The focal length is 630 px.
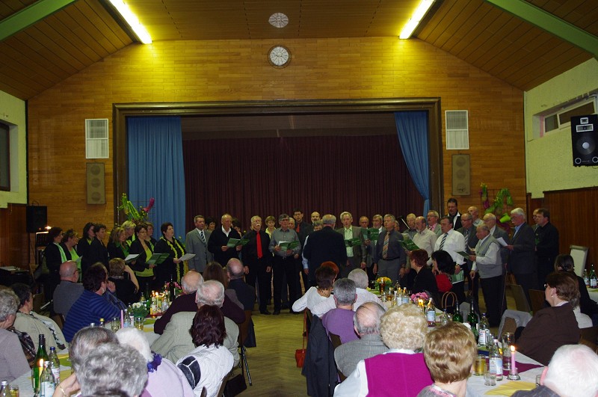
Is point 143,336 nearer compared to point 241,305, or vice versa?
point 143,336

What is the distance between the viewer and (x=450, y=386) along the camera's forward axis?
2641 millimetres

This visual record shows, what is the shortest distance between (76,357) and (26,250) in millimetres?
9979

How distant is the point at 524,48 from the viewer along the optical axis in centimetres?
1102

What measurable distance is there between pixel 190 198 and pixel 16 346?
15562mm

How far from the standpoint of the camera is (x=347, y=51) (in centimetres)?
1281

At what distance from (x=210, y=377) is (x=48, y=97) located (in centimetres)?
1056

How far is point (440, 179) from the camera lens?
12.7 metres

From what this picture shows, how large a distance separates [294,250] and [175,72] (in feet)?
15.0

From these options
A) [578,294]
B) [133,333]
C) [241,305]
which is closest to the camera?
[133,333]

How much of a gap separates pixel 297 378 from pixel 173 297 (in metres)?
1.70

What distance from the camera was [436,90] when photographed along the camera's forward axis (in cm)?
1284

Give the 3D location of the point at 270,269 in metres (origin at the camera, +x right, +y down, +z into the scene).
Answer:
(-0.50, 1.24, 11.09)

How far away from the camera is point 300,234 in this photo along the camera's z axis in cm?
1165

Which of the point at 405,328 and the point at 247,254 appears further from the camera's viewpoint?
the point at 247,254

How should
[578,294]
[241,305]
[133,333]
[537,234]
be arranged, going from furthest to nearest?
[537,234] → [241,305] → [578,294] → [133,333]

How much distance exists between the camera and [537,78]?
1192 centimetres

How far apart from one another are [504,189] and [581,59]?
308 cm

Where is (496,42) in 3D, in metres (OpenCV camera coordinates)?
(3.55, -2.81, 11.37)

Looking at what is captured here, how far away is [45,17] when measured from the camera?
31.4 feet

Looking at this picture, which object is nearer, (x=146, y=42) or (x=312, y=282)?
(x=312, y=282)

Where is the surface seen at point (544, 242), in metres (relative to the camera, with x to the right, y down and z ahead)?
(3.53, 0.63, 9.10)

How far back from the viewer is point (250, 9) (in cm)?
1112
